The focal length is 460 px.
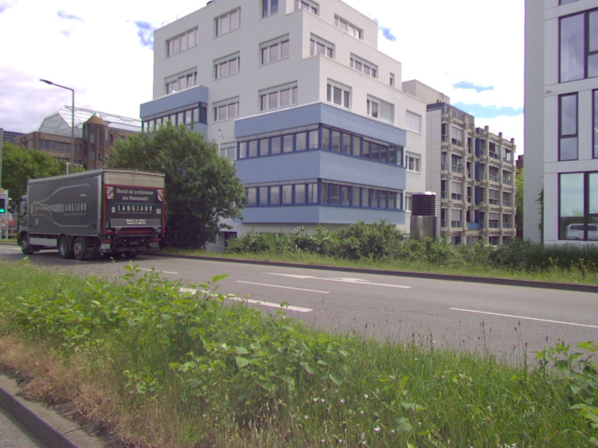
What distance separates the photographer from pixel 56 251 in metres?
22.5

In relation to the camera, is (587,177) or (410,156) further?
(410,156)

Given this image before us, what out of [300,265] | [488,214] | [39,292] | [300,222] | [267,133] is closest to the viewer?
[39,292]

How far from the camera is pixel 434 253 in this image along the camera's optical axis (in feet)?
64.3

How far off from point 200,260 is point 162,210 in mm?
2456

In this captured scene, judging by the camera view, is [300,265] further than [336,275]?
Yes

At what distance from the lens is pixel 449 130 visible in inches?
2263

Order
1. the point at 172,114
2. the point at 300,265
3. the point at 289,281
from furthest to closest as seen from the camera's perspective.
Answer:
1. the point at 172,114
2. the point at 300,265
3. the point at 289,281

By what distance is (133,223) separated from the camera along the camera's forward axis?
55.6 feet

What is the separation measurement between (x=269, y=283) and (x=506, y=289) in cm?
540

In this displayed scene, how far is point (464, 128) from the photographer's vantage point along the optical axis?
6089 centimetres

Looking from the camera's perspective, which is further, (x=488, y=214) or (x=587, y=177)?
(x=488, y=214)

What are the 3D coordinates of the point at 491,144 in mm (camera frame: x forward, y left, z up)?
(70841, -30214, 12175)

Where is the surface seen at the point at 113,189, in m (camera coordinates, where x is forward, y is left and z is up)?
(16.51, 6.55, 1.17)

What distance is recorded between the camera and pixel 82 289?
7.40m

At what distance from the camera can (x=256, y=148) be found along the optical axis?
34997 millimetres

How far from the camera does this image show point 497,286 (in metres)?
10.4

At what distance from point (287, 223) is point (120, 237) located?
16.9m

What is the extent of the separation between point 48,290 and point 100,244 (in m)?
11.2

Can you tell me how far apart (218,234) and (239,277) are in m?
10.1

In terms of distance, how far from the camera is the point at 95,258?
1761cm

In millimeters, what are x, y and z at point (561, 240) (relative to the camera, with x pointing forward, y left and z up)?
(20390, -11867, -720)

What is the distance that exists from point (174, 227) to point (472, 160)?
2268 inches
